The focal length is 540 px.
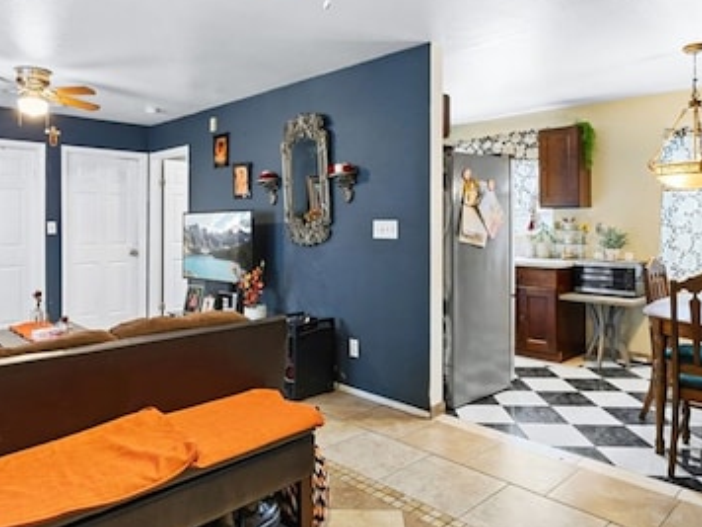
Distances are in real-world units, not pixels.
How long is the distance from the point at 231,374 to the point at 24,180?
4362 millimetres

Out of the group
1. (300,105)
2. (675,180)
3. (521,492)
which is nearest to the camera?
(521,492)

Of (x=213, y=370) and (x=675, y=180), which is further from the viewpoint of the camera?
(x=675, y=180)

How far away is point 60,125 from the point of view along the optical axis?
5.42 meters

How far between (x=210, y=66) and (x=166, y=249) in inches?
114

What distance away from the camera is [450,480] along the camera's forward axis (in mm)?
2666

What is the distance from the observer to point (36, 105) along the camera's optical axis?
3842mm

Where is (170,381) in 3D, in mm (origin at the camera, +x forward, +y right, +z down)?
(1957, -648, 419)

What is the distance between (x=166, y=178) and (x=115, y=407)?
15.9 feet

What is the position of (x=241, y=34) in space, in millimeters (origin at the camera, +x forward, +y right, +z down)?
(3169, -660, -1376)

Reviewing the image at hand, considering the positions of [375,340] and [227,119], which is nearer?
[375,340]

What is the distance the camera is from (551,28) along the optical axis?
3.11m

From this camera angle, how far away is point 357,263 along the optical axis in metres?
3.91

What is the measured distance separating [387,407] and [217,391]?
1.81 meters

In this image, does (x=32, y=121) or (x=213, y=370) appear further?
(x=32, y=121)

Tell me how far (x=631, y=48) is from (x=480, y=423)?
8.45ft

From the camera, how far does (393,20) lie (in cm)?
295

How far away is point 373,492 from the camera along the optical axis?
2546mm

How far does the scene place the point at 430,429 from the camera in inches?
130

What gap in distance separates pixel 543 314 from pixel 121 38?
3996mm

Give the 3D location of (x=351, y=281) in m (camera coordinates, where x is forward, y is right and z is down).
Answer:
(3.95, 0.00, 0.12)

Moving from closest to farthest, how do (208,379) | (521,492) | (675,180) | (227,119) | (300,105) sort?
1. (208,379)
2. (521,492)
3. (675,180)
4. (300,105)
5. (227,119)

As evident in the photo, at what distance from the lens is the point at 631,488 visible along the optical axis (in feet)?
8.50
